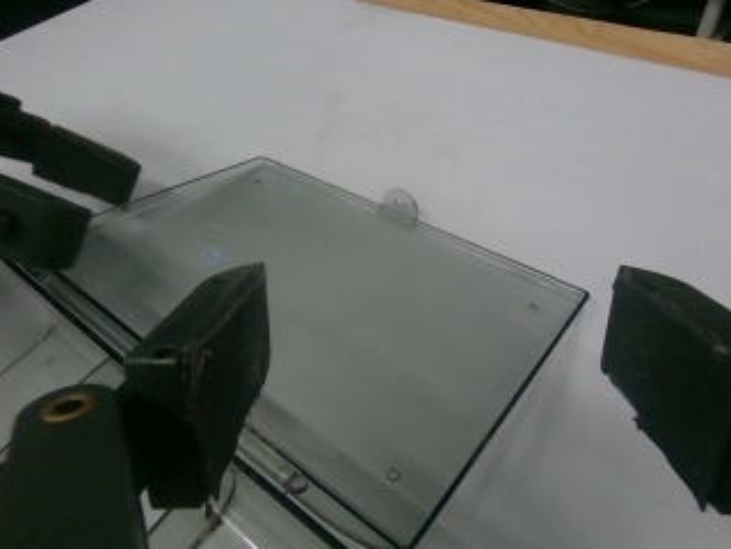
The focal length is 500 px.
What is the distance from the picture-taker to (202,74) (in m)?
0.361

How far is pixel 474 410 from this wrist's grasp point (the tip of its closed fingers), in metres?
0.074

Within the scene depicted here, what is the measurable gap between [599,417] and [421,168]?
0.149 m

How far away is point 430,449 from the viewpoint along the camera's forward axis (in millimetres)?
162

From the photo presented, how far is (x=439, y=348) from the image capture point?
0.612 ft

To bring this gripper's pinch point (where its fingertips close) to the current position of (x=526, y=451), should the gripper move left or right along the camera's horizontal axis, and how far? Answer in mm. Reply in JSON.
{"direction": "right", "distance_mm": 38}

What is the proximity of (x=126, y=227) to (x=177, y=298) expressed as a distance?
0.064m

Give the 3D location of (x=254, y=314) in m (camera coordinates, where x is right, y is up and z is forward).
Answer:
(-0.021, -0.008, 0.094)

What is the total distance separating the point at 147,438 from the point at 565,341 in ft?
0.493

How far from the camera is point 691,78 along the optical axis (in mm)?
276

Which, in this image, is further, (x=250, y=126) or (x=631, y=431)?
(x=250, y=126)

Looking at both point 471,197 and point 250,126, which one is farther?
point 250,126

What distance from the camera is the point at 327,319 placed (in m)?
0.203

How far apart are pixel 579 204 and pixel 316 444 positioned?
156 mm

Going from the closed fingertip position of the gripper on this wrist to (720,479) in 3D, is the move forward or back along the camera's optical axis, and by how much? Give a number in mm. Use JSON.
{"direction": "back", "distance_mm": 41}

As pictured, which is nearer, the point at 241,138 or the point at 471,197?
the point at 471,197

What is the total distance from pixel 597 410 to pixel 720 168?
14.7 centimetres

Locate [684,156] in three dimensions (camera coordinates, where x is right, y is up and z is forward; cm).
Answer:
(15.6, 5.8, 23.5)

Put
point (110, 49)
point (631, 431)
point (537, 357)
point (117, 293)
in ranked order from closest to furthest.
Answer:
point (631, 431) → point (537, 357) → point (117, 293) → point (110, 49)

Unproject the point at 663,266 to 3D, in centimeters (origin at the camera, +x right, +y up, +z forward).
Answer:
(12.1, 0.3, 19.6)

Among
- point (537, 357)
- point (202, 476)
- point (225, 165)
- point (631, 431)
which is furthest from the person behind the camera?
point (225, 165)

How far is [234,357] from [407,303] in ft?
0.406

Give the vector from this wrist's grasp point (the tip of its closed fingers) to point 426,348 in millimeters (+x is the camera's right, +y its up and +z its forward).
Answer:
(9, -22, 76)

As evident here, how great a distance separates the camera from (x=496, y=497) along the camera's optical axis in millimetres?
150

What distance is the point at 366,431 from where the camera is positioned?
17.0cm

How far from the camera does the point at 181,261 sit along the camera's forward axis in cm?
23.7

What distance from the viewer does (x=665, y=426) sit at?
0.083m
